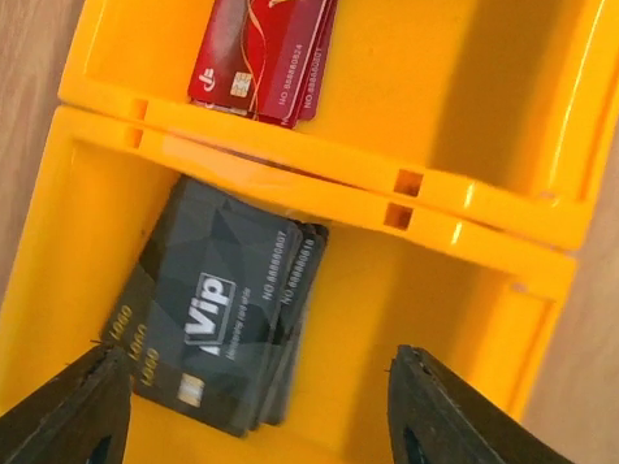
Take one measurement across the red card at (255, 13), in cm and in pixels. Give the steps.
Real span ≈ 5.6 cm
Opposite edges: (213, 4), (329, 30)
Span in the image = √((329 − 213)² + (30 − 4)²) = 119 px
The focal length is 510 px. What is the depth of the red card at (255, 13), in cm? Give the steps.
Distance = focal length × real span / span in the image = 510 × 5.6 / 119 = 24.0 cm
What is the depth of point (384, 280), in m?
0.211
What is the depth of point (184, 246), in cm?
21.2
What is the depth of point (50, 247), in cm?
18.5
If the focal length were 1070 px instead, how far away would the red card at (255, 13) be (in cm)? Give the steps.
Distance = focal length × real span / span in the image = 1070 × 5.6 / 119 = 50.4 cm
